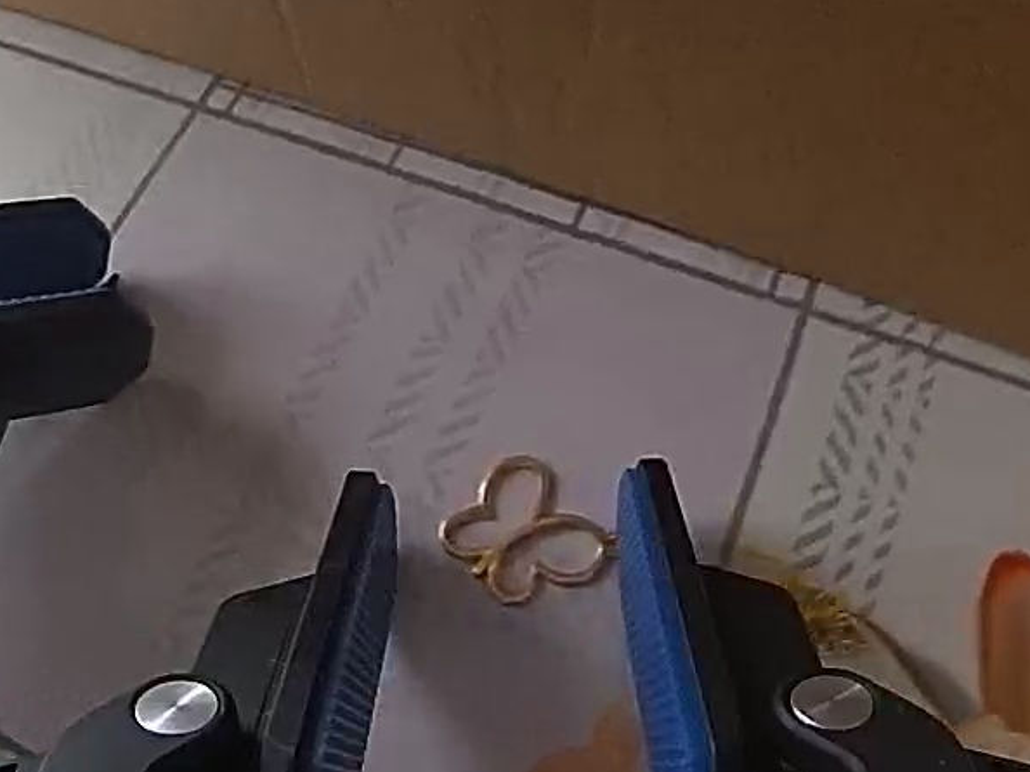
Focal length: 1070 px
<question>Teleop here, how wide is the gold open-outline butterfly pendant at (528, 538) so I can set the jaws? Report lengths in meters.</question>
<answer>0.020 m</answer>
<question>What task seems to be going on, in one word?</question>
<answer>Grasping</answer>
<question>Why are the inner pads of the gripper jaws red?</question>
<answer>They aren't red; they're blue.</answer>
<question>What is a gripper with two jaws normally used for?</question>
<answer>It is used for grasping and holding objects.</answer>
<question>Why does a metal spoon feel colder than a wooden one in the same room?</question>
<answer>Metal conducts heat away from your hand faster than wood does.</answer>
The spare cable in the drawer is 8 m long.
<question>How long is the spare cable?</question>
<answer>8 m</answer>
